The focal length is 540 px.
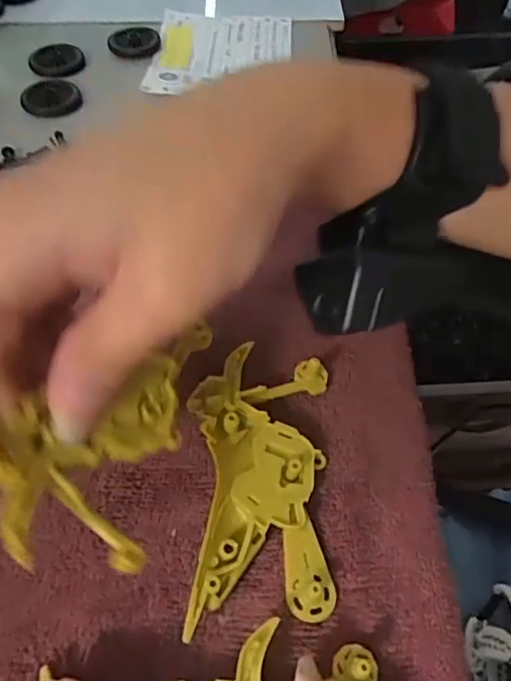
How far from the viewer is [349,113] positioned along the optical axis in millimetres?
154

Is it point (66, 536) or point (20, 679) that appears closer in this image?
point (20, 679)

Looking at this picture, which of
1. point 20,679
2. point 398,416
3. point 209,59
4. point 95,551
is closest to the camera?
point 20,679

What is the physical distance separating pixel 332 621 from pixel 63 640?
88 mm

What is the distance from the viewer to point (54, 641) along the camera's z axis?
0.580 feet

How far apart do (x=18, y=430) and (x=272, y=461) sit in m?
0.091

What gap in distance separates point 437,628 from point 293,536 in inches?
2.09

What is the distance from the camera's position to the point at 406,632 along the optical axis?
17.6 centimetres

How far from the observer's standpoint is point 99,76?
39.0cm

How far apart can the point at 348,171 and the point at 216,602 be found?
0.146 metres

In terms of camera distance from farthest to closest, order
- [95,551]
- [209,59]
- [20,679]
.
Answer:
[209,59]
[95,551]
[20,679]

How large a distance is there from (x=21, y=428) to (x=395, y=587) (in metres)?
0.132

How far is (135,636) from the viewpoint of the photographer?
0.177m

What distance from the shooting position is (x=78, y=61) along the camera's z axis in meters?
0.393

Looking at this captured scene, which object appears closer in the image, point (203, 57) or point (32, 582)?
point (32, 582)

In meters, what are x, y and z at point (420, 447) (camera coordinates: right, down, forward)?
(0.064, 0.042, 0.211)

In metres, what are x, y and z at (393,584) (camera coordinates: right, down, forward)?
(0.047, 0.083, 0.185)

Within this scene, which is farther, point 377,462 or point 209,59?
point 209,59

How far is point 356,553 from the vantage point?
0.189 m

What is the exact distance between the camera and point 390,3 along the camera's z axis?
1247 millimetres

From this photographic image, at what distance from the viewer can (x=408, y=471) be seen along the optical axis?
0.677ft

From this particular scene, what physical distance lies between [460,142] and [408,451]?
0.114 meters

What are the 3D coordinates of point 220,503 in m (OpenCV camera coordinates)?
(-0.012, 0.058, 0.193)
